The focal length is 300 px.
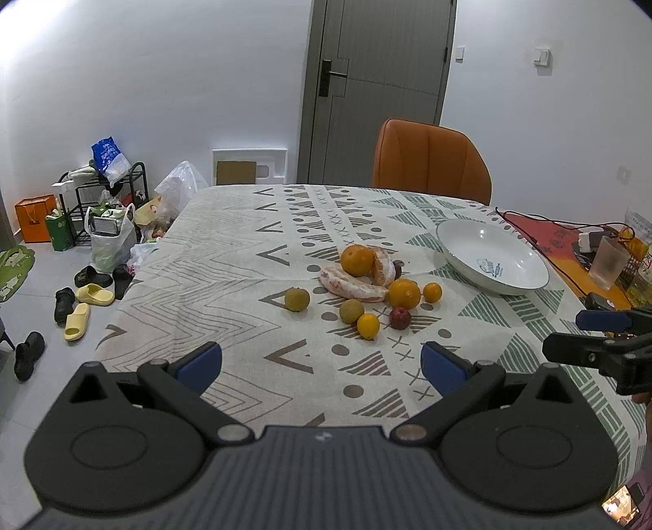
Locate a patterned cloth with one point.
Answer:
(228,261)

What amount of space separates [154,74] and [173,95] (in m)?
0.20

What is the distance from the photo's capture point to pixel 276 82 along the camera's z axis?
1.47 meters

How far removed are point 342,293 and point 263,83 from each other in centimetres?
159.9

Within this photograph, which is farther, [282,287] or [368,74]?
[368,74]

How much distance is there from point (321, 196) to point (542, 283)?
43.9cm

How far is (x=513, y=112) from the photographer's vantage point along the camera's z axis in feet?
3.43

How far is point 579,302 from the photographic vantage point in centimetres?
36.8

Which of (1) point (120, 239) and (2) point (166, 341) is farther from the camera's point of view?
(1) point (120, 239)

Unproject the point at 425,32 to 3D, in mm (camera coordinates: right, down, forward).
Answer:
(624, -1463, 1339)

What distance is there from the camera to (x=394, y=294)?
1.093 ft

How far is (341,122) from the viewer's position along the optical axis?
164.6cm

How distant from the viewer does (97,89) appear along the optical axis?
1.22m

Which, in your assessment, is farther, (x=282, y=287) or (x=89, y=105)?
(x=89, y=105)

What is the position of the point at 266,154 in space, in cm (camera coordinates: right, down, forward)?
(-33.3, -69.4, 167.9)

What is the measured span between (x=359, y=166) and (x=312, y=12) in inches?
40.13

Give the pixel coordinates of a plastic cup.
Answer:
(608, 262)

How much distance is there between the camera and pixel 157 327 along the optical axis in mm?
275

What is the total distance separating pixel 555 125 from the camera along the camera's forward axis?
32.34 inches
